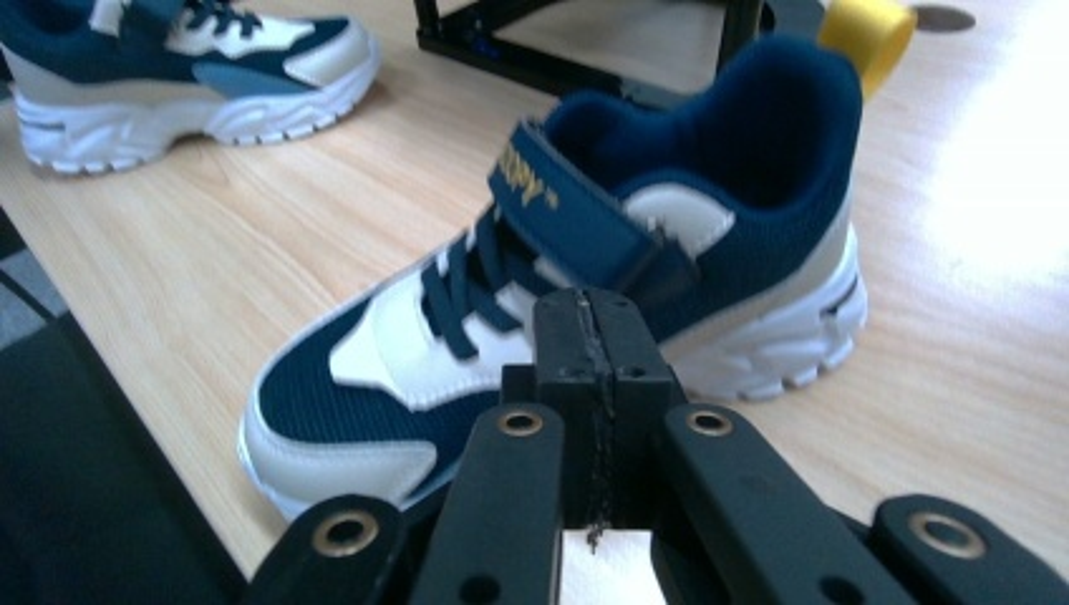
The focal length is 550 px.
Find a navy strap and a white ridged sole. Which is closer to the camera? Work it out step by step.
Navy strap: pixel (563, 213), depth ≈ 12.9 cm
White ridged sole: pixel (94, 139), depth ≈ 33.0 cm
Compare the depths: 12.9 < 33.0
Answer: navy strap
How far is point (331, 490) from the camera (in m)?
0.15
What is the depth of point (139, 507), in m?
0.26
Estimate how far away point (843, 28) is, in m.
0.15
